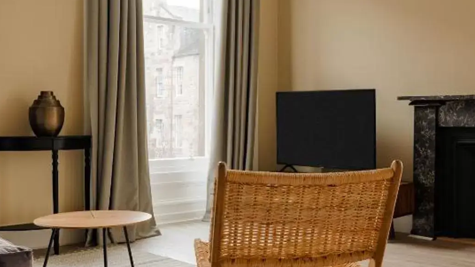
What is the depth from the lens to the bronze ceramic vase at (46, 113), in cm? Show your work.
Opposite edges: (46, 90), (46, 137)
Real span parallel to the image plane ≈ 30.9 cm
Apparent span = 137 − 90 = 47 px
Focal length ≈ 650 px
Depth = focal length × real span / apparent span = 650 × 30.9 / 47 = 427.3 cm
